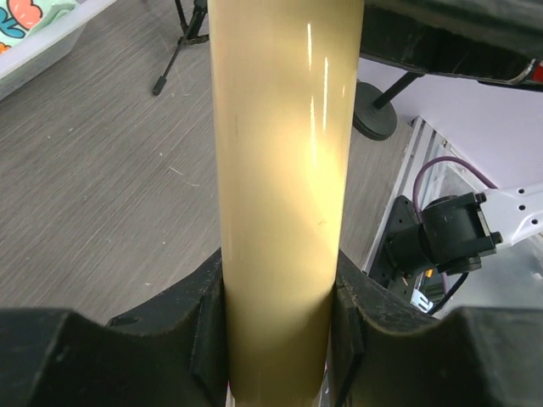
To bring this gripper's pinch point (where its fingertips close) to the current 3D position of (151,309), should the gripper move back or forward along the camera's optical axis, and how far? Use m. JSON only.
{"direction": "back", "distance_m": 0.072}

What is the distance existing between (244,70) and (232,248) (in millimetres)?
41

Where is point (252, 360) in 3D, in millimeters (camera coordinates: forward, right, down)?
(82, -4, 35)

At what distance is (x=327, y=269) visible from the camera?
9.2 centimetres

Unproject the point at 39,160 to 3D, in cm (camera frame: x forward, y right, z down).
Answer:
(35.3, -22.0, -4.1)

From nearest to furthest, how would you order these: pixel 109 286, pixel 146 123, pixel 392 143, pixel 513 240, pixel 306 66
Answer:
pixel 306 66 → pixel 109 286 → pixel 513 240 → pixel 146 123 → pixel 392 143

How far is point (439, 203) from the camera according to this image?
41.5cm

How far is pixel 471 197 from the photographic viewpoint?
1.296 feet

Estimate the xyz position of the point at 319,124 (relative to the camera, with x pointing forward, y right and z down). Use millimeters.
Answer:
(76, 10, -16)

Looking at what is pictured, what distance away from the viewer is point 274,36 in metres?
0.07

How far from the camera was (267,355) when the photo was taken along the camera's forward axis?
9.1 centimetres

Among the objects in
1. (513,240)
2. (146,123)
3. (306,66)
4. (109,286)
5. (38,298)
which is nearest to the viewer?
(306,66)

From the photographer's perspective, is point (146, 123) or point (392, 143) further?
point (392, 143)

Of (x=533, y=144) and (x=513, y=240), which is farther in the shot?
(x=533, y=144)

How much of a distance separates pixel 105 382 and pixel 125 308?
1.118 feet

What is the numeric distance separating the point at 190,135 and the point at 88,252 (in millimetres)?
177

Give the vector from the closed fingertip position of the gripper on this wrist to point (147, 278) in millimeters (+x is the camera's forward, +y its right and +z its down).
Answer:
(208, -122, 54)

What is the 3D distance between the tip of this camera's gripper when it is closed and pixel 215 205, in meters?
0.28

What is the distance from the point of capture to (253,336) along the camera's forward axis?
81mm

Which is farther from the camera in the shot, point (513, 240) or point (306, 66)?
point (513, 240)

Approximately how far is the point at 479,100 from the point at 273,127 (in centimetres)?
67.4

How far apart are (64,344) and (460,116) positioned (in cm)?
74.1

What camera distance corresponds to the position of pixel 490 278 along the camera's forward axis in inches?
23.93

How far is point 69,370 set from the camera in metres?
0.03

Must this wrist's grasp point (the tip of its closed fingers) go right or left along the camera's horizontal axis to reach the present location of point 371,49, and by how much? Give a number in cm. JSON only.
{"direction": "right", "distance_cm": 3.0}

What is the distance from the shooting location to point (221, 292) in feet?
0.30

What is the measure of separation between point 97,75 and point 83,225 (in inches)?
7.03
